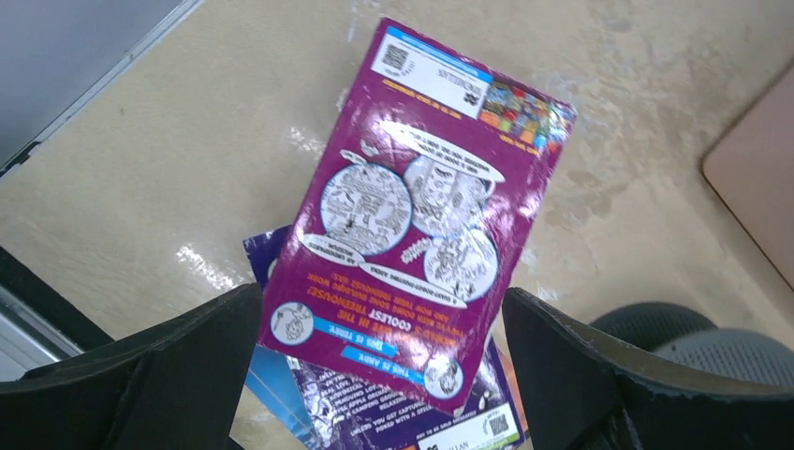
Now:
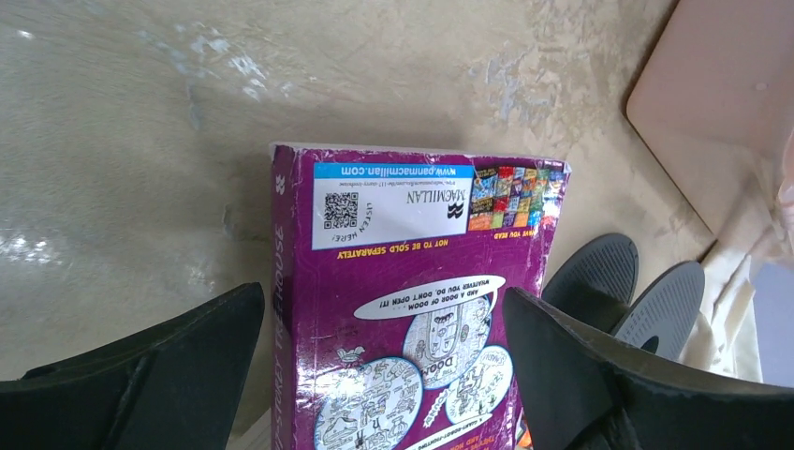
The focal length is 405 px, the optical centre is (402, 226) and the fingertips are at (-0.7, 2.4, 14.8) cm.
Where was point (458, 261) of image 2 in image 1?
[464, 135]
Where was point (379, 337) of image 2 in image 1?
[390, 151]
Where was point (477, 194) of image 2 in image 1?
[491, 97]
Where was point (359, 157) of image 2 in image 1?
[414, 34]
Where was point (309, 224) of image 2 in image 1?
[374, 54]
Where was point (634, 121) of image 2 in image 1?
[718, 188]
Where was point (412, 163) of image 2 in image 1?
[447, 53]
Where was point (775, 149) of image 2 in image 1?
out of view
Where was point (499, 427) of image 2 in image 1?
[471, 326]
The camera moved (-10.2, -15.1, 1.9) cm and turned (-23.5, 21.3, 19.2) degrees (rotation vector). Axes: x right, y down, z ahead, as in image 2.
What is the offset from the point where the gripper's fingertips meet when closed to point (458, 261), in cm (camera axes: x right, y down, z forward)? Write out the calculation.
In image 1: (464, 135)
Lens distortion: small
Without the rotation = (464, 135) rotated by (23.5, -21.3, -19.2) degrees = (233, -67)
Shift in y = -67 - 261 = -328 px
Pixels from centre = -67 - 226 = -293 px
Depth = (focal length * move down - pixels from centre * move ahead) / shift = (405 * (-15.1) - (-293) * 1.9) / (-328) = (-6115.5 - (-556.7)) / (-328) = -5558.8 / (-328) = 16.9 cm
Right of the camera = (x - centre x) * depth / focal length = (458 - 402) * 16.9 / 405 = 2.3 cm
Down from the camera = (y - centre y) * depth / focal length = (261 - 226) * 16.9 / 405 = 1.5 cm
Offset = (right, down, depth) - fingertips = (2.3, 1.5, 16.9) - (-0.7, 2.4, 14.8) = (3.0, -0.9, 2.1) cm
Would the fingertips close on that exact spot? no
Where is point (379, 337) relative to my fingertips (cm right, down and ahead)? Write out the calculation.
In image 1: (390, 151)
Lens distortion: small
Without the rotation = (390, 151) rotated by (23.5, -21.3, -19.2) degrees = (145, -24)
Shift in y = -24 - 337 = -361 px
Pixels from centre = -24 - 226 = -250 px
Depth = (focal length * move down - pixels from centre * move ahead) / shift = (405 * (-15.1) - (-250) * 1.9) / (-361) = (-6115.5 - (-475)) / (-361) = -5640.5 / (-361) = 15.6 cm
Right of the camera = (x - centre x) * depth / focal length = (379 - 402) * 15.6 / 405 = -0.9 cm
Down from the camera = (y - centre y) * depth / focal length = (337 - 226) * 15.6 / 405 = 4.3 cm
Offset = (right, down, depth) - fingertips = (-0.9, 4.3, 15.6) - (-0.7, 2.4, 14.8) = (-0.2, 1.9, 0.8) cm
Would the fingertips close on that exact spot? no
